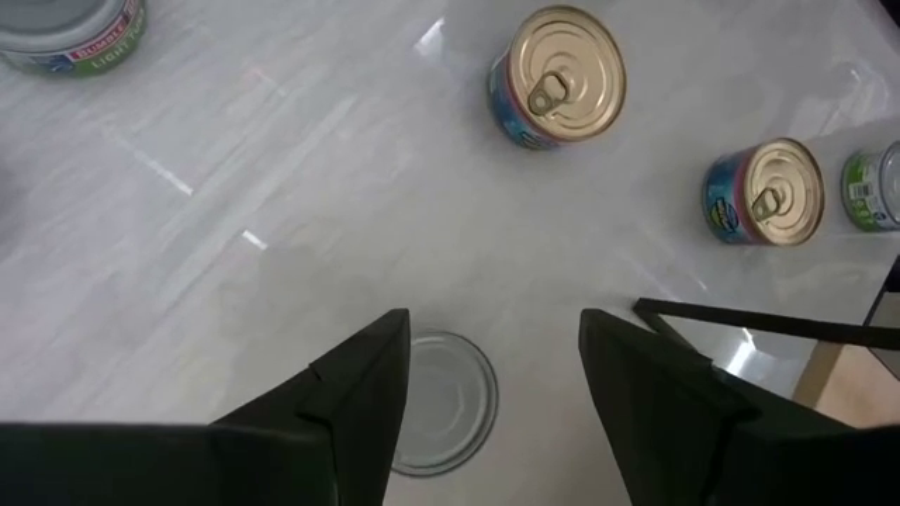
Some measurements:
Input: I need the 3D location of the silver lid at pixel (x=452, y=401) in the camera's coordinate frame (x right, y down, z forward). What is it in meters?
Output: -0.001, 0.085, 0.270
